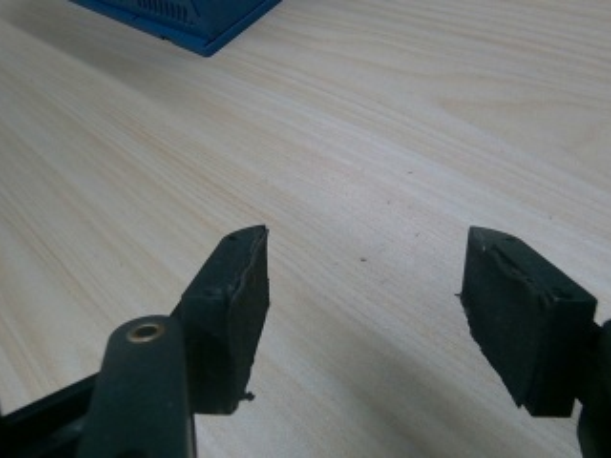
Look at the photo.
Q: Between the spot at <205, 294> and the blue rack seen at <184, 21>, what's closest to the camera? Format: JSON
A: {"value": "spot at <205, 294>"}
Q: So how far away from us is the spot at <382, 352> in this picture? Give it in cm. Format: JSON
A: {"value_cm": 13.3}
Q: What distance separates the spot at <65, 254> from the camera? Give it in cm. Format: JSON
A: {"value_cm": 18.9}
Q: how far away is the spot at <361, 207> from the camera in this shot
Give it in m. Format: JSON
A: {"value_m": 0.166}
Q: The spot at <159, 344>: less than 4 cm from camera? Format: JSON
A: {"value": false}
